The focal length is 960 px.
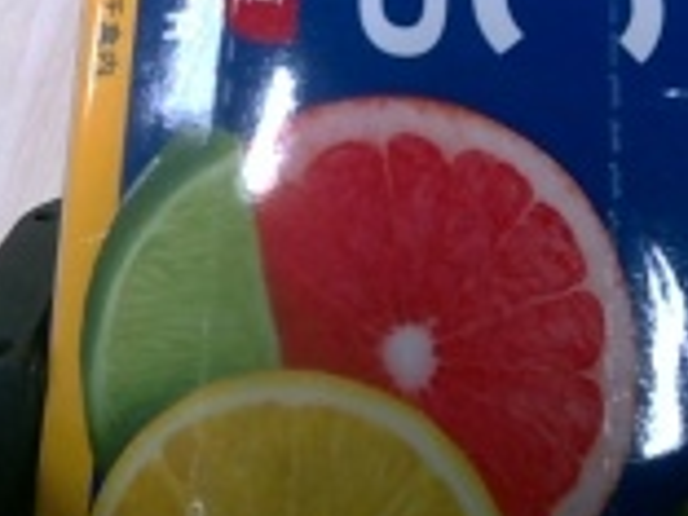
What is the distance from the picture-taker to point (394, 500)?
0.071 m

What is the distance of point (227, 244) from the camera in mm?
73

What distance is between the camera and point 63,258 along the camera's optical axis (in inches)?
2.93

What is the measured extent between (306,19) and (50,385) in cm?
3.5

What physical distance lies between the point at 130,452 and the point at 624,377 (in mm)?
38

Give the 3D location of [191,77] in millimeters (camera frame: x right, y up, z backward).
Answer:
(-12, 14, -75)

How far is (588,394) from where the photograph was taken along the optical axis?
75mm

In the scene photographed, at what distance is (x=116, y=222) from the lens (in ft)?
0.242

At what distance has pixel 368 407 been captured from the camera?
0.236 feet

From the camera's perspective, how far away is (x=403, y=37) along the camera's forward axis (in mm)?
76

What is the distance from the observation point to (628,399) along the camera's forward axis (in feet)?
0.248

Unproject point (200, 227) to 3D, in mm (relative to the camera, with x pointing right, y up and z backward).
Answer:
(-11, 2, -73)

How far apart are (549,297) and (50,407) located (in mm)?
39

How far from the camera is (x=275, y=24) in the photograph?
0.075 metres

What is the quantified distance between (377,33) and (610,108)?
0.065 feet

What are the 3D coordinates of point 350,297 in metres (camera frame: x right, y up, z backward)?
(0.000, -0.003, -0.073)
